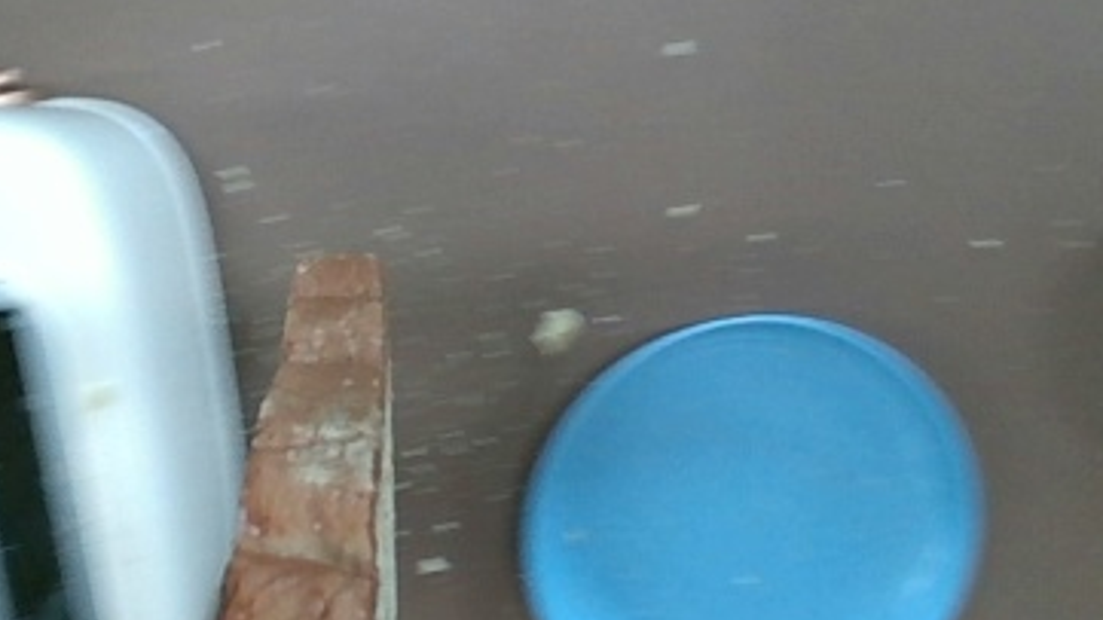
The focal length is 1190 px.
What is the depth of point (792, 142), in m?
0.512
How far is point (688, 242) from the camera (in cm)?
51.9
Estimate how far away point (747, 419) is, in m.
0.526
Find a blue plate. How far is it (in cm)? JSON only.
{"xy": [756, 505], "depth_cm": 53.5}
